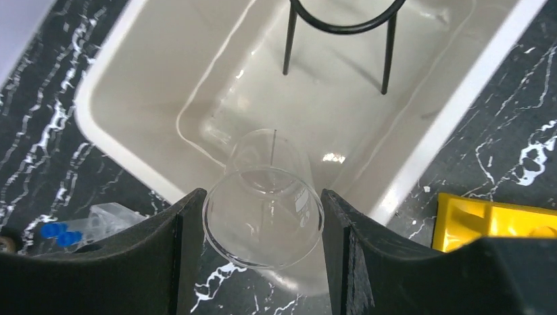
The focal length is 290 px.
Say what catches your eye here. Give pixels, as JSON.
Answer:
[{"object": "black wire ring stand", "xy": [344, 22]}, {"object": "clear glass beaker", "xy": [263, 198]}]

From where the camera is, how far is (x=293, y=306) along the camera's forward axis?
1.022 feet

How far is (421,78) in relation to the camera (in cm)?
29.1

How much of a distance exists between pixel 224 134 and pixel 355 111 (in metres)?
0.14

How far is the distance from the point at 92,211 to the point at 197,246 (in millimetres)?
263

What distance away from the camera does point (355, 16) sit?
30.9 cm

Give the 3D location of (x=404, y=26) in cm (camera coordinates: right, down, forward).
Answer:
(12.9, -13.5, 29.9)

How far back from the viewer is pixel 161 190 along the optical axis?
0.608 feet

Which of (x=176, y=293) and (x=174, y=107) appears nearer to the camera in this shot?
(x=176, y=293)

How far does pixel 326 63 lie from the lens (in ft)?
1.03

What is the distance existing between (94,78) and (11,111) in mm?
297

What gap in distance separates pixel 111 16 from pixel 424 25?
1.199 feet

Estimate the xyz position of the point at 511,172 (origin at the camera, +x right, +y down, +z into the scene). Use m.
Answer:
(0.226, 0.015, 0.280)

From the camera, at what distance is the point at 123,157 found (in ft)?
0.62

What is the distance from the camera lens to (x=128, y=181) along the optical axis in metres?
0.35

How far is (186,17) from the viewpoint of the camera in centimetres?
23.3

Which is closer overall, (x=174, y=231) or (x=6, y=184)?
(x=174, y=231)

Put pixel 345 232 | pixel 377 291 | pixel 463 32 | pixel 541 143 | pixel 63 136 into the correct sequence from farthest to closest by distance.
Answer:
pixel 63 136 > pixel 541 143 > pixel 463 32 > pixel 345 232 > pixel 377 291
